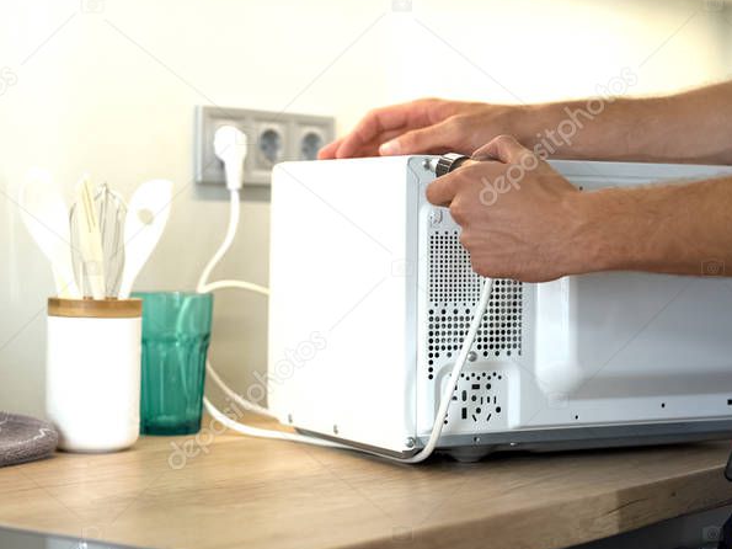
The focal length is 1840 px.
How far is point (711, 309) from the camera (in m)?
1.687
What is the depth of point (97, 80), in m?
1.818
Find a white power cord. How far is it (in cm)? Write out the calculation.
Pixel: (233, 180)
Edges: (215, 132), (427, 457)
Apparent size = sqrt((427 - 215)^2 + (457 - 132)^2) = 388 px
Physical size: about 40.1 cm
Depth = focal length * physical size / apparent size = 1840 * 40.1 / 388 = 190.2 cm
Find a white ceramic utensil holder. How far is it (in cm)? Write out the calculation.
Pixel: (94, 372)
Edges: (91, 299), (95, 451)
Apparent size = sqrt((95 - 91)^2 + (451 - 299)^2) = 152 px
Physical size: about 13.6 cm
Depth = focal length * physical size / apparent size = 1840 * 13.6 / 152 = 164.6 cm
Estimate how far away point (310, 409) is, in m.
1.675
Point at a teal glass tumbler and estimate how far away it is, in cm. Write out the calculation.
Pixel: (174, 360)
Edges: (170, 435), (176, 292)
Apparent size = sqrt((176 - 170)^2 + (435 - 292)^2) = 143 px
Physical size: about 13.9 cm
Depth = focal length * physical size / apparent size = 1840 * 13.9 / 143 = 178.9 cm
